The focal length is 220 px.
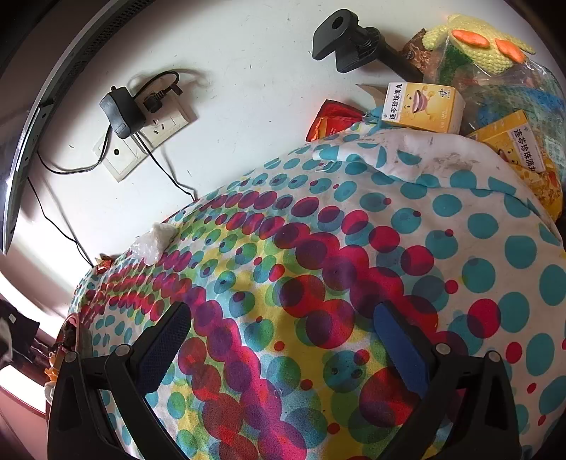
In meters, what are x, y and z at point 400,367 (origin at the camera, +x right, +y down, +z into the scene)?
(0.050, 0.054, 0.070)

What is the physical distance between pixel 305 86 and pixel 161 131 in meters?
0.215

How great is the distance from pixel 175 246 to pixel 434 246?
29.9cm

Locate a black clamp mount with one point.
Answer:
[350,46]

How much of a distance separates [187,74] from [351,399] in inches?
14.55

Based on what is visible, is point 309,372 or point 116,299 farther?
point 116,299

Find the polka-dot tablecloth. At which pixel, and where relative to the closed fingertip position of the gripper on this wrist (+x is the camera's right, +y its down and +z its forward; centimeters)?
(318, 247), offset (2.7, -3.1, 3.8)

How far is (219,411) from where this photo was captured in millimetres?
110

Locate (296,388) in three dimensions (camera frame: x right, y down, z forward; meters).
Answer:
(0.008, 0.082, 0.101)

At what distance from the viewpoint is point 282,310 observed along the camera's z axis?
144 mm

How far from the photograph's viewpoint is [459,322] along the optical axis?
3.28 inches

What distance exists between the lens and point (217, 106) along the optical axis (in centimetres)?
25.3

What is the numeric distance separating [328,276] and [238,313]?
74mm

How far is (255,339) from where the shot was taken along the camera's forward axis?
13.7 cm

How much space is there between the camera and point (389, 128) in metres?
0.193

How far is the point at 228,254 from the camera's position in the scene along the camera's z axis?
0.214m

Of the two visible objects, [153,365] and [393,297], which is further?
[393,297]

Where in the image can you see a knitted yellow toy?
(474,38)

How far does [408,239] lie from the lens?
0.134 meters

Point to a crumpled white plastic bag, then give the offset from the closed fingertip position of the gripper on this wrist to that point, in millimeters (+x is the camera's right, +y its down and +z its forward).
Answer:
[153, 242], offset (-181, -33, 139)

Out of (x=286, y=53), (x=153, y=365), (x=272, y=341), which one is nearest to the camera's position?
(x=153, y=365)
